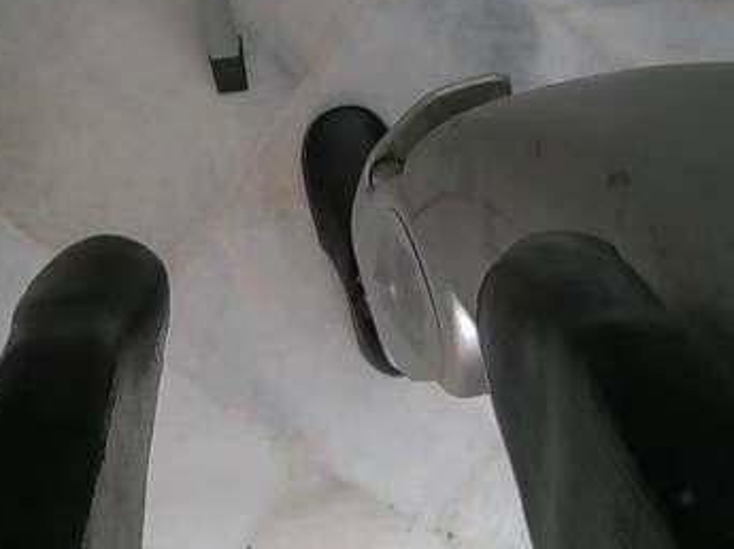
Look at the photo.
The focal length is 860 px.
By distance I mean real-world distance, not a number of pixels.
line length the point at (343, 520) to the point at (462, 124): 17.1 in
line length the point at (262, 426) to the point at (9, 194): 9.2 in
line length the point at (175, 186) to the point at (520, 469): 19.2 in
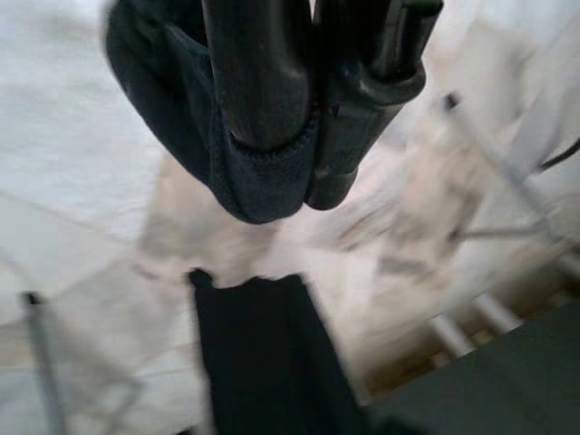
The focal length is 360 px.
line length the point at (468, 49) to the point at (272, 101): 36.0 in
line length the point at (292, 207) to the point at (254, 145): 1.0 in
line length the point at (367, 284) to the point at (427, 124): 18.5 in
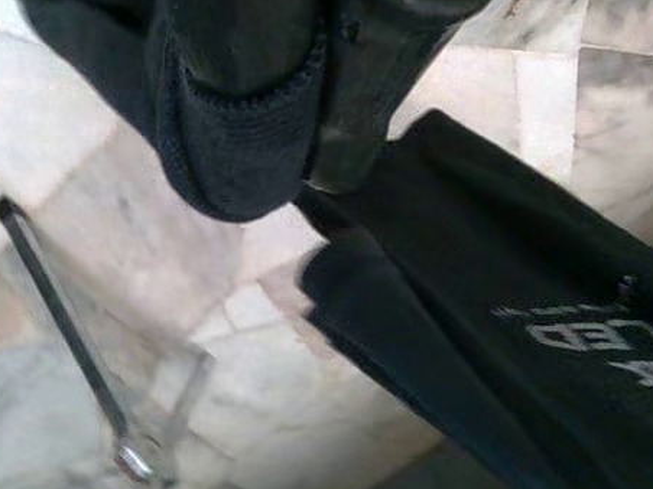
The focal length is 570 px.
line length the point at (247, 235) to the point at (564, 65): 21.3 in
line length the point at (74, 136) to the point at (116, 235): 5.8 in
line length the point at (504, 58) to the point at (254, 420): 28.2 in
